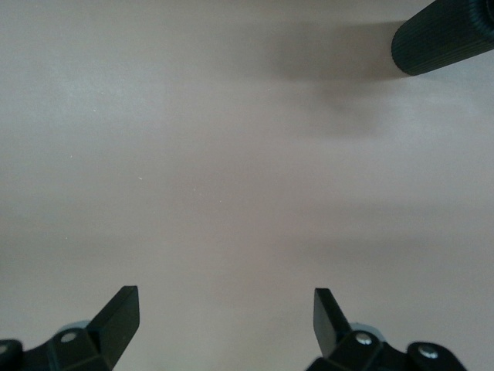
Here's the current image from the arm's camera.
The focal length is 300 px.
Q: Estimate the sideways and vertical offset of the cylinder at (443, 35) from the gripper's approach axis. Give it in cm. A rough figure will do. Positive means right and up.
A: +27, +23
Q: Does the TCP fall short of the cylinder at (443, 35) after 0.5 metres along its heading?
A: Nope.
